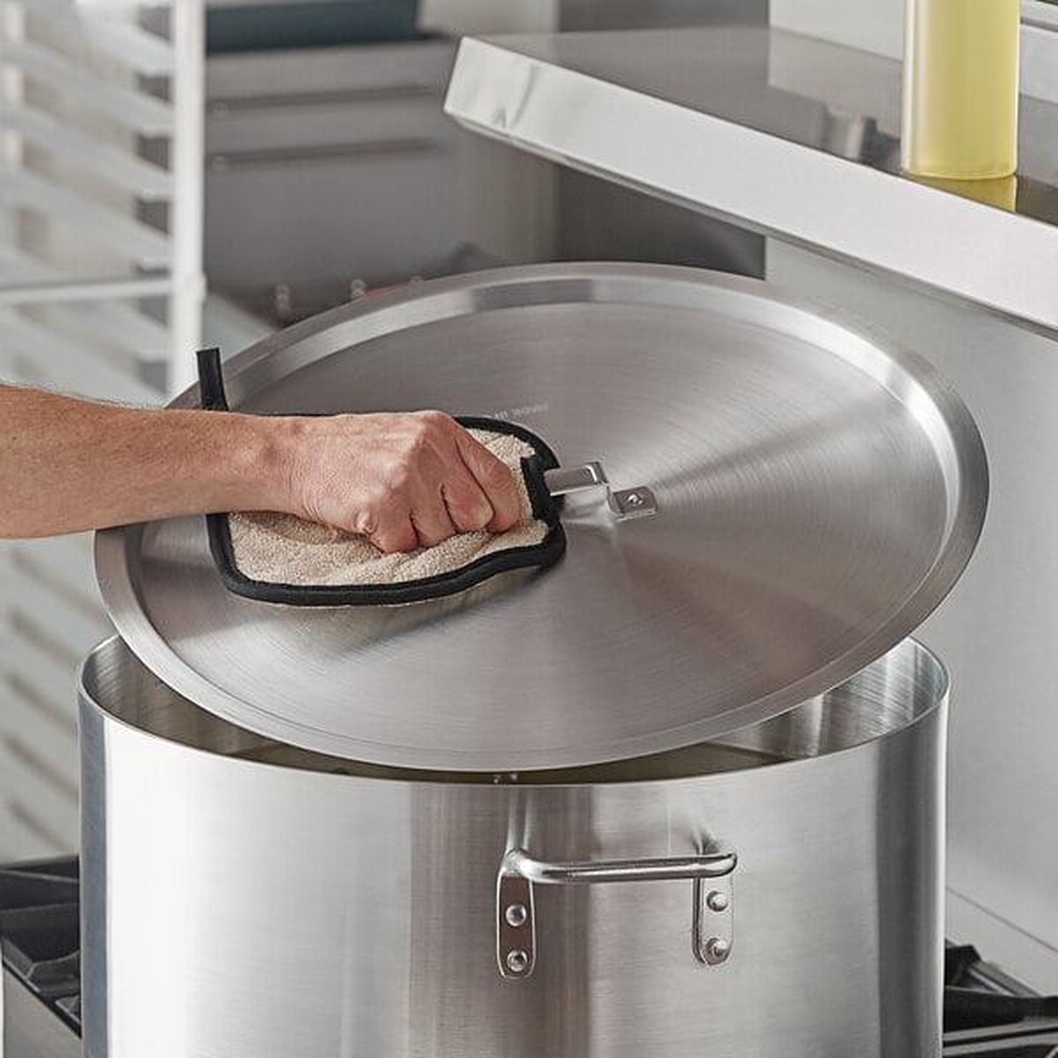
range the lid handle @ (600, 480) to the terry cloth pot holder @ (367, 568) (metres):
0.15
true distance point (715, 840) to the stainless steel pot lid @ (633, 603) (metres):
0.16
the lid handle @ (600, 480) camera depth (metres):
1.73
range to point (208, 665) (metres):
1.62
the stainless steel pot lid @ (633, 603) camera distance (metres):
1.63
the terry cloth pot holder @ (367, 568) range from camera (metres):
1.67
